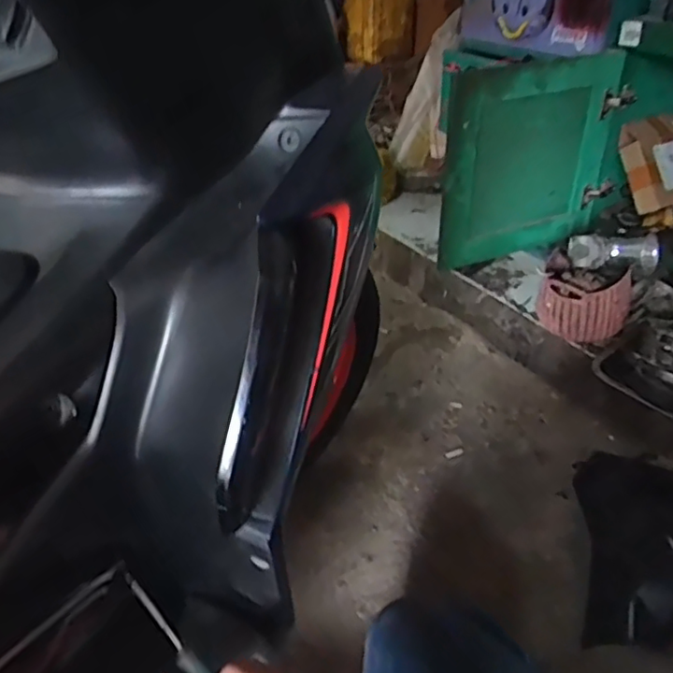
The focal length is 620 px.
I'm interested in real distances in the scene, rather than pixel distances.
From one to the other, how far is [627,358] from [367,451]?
1.602ft

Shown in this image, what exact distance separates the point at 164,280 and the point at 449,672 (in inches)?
19.61

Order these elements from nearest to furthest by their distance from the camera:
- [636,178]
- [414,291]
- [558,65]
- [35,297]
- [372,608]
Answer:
[35,297] → [372,608] → [558,65] → [636,178] → [414,291]

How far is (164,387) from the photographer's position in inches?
17.22

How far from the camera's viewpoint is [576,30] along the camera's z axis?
1179mm

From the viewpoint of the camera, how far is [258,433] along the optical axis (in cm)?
38.3

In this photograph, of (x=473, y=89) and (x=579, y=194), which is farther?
(x=579, y=194)

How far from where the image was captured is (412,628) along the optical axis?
0.690 m

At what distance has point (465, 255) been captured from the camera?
4.234ft

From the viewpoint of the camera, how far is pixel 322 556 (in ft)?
3.153

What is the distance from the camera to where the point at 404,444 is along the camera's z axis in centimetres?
115.5

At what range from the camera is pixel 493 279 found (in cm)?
140.9

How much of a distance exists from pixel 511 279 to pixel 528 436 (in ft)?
1.311

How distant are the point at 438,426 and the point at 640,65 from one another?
879mm

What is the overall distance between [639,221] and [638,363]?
0.448 metres

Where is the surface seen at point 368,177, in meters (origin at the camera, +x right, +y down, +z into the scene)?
(0.027, -0.135, 0.521)

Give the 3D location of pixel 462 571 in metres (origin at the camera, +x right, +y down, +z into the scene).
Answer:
(0.193, 0.362, 0.975)

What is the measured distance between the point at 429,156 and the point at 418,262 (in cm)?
31.4

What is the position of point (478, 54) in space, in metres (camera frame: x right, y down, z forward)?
(0.318, -0.633, 1.376)

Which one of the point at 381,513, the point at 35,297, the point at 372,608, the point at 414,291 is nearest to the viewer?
the point at 35,297

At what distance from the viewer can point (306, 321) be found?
1.439 feet

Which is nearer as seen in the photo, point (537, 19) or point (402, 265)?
point (537, 19)

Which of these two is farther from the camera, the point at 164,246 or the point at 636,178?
the point at 636,178
